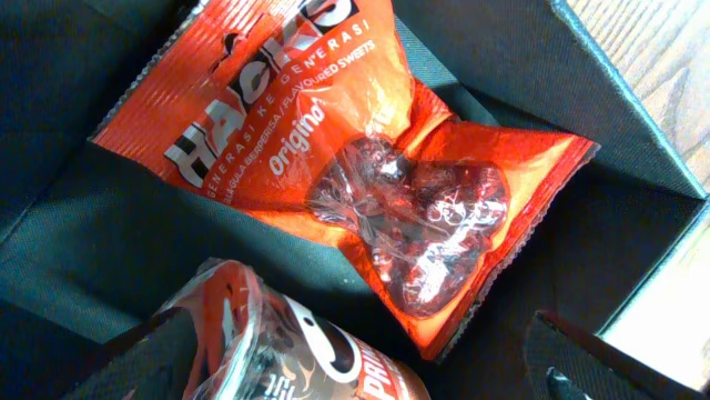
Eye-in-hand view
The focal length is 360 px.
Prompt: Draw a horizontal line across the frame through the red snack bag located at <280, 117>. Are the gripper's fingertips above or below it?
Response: Below

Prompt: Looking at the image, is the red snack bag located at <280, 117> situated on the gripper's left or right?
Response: Left

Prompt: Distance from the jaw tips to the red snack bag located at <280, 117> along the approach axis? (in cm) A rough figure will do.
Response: 4 centimeters

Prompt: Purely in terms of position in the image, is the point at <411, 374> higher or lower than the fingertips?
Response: Lower

